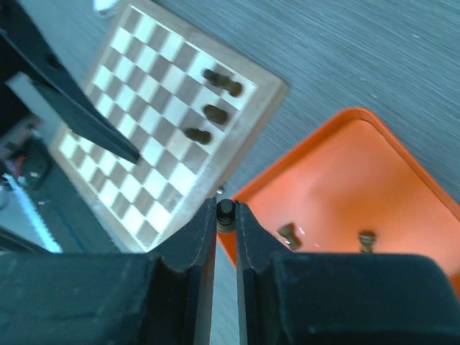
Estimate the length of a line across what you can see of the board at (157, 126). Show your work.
Actual span ≈ 28.7 cm
Opposite edges: (102, 219), (211, 38)
Span in pixels = √((211 − 102)² + (219 − 38)²) = 211 px
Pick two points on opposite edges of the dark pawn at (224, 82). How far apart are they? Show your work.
Actual span ≈ 4.6 cm
Opposite edges: (204, 71), (241, 92)
Span in pixels = √((241 − 204)² + (92 − 71)²) = 43 px
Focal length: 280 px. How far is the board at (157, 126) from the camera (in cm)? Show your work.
Depth = focal length × actual span ÷ span in pixels = 280 × 28.7 ÷ 211 = 38.1 cm
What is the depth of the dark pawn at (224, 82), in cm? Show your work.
Depth = focal length × actual span ÷ span in pixels = 280 × 4.6 ÷ 43 = 30.0 cm
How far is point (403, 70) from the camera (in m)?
0.267
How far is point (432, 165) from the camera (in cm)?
25.5
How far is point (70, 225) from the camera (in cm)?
46.9
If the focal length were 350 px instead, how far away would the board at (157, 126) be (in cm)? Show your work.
Depth = focal length × actual span ÷ span in pixels = 350 × 28.7 ÷ 211 = 47.6 cm
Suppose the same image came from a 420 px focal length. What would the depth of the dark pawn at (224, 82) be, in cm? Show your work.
Depth = focal length × actual span ÷ span in pixels = 420 × 4.6 ÷ 43 = 44.9 cm
